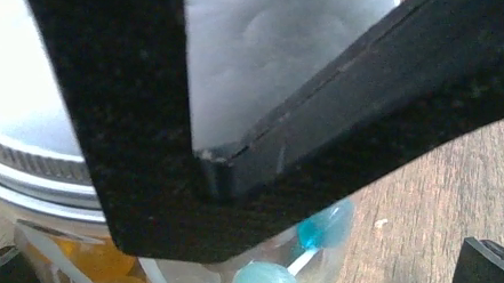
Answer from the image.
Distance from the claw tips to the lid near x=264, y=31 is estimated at 5 cm.
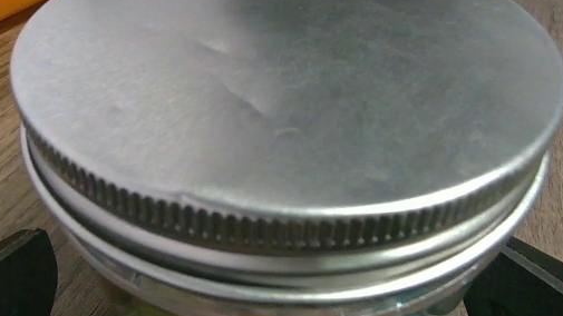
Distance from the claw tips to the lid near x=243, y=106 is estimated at 5 cm.
